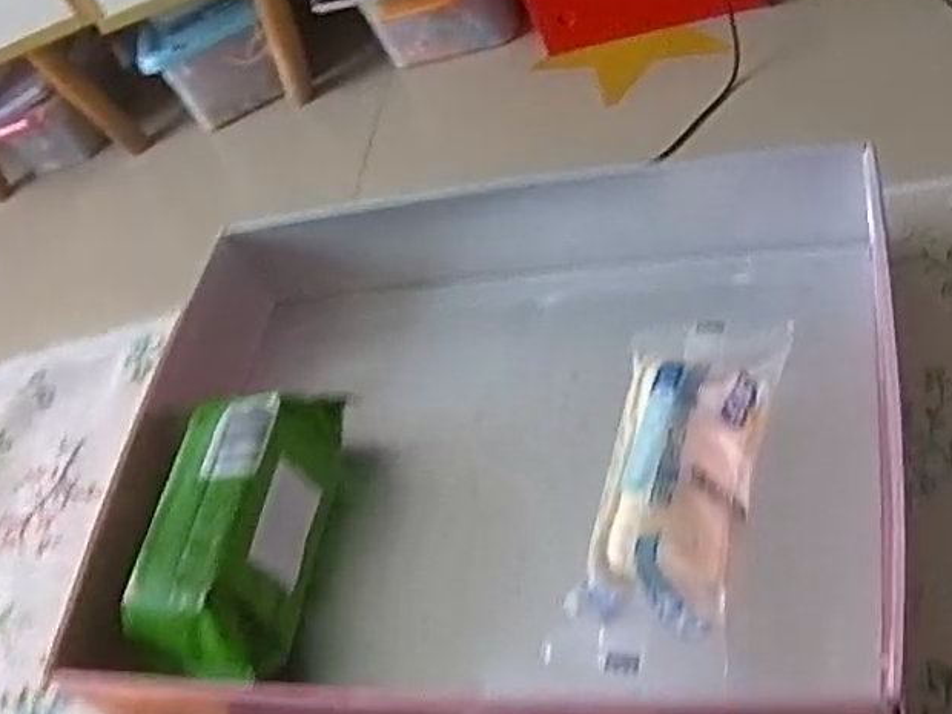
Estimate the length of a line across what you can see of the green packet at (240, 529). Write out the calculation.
Physical size ≈ 5.5 cm
Opposite edges: (159, 505), (320, 554)
Size in the image = √((320 − 159)² + (554 − 505)²) = 168 px
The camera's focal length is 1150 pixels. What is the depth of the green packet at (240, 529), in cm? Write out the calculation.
Distance from the camera = focal length × physical size / size in the image = 1150 × 5.5 / 168 = 37.6 cm
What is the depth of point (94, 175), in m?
1.277
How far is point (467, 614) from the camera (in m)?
0.355
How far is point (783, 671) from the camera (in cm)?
29.5
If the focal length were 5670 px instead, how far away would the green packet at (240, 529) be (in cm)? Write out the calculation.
Distance from the camera = focal length × physical size / size in the image = 5670 × 5.5 / 168 = 185.6 cm
